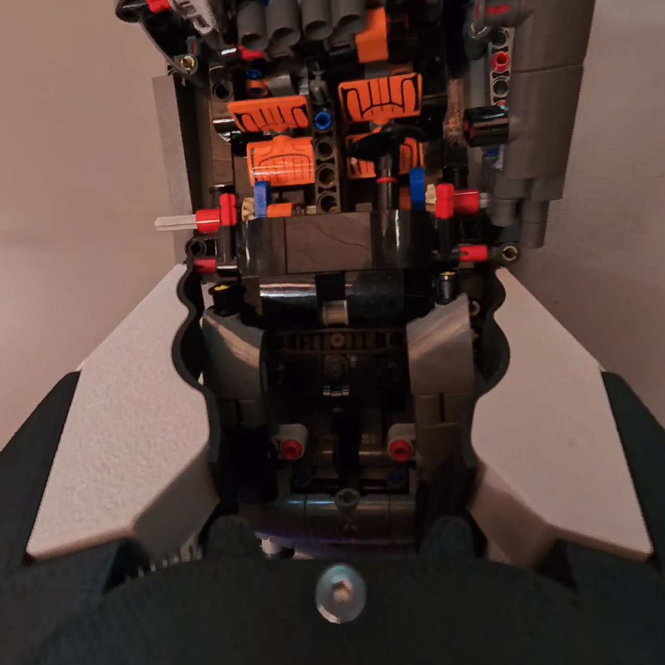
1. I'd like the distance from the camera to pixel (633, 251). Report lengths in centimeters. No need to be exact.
14 cm
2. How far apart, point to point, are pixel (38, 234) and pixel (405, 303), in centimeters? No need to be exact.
15 cm
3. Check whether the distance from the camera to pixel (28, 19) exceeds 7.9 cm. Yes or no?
yes
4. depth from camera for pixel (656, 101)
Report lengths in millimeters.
134 mm
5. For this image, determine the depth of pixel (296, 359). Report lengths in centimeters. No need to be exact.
13 cm
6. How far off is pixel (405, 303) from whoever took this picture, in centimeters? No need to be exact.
12 cm
